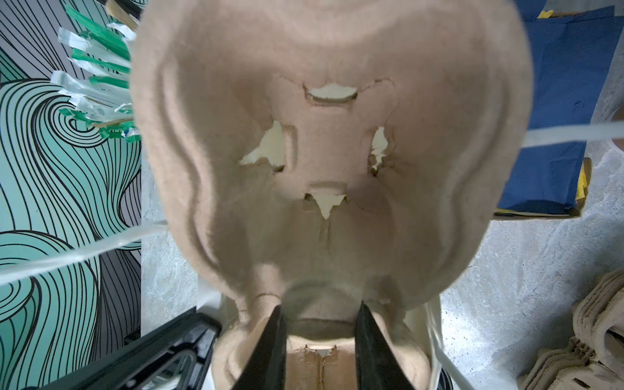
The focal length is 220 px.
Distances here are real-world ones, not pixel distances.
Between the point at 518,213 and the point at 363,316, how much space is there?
0.28m

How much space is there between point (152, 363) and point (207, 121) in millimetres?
99

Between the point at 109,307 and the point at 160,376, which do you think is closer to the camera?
the point at 160,376

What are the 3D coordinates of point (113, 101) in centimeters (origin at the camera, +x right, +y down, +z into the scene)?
(-24.6, -10.1, 26.0)

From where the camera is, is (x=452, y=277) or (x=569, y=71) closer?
(x=452, y=277)

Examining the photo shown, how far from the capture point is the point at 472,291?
31.4 cm

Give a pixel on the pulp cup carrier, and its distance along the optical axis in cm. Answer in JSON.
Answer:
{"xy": [219, 202], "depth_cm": 7.6}

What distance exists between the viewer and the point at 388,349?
7.3 centimetres

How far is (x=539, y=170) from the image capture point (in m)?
0.26

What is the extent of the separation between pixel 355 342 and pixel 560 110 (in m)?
0.33

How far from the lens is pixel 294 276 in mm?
89

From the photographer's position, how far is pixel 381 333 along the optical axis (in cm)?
7.8

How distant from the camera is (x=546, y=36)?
0.787ft

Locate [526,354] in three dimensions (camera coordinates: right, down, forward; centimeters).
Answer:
(27.5, 20.5, 29.5)

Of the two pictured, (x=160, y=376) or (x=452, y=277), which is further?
(x=160, y=376)

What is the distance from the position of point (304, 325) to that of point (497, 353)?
1.214 ft

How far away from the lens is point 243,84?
0.07 m

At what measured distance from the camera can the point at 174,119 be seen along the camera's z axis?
6.1 centimetres
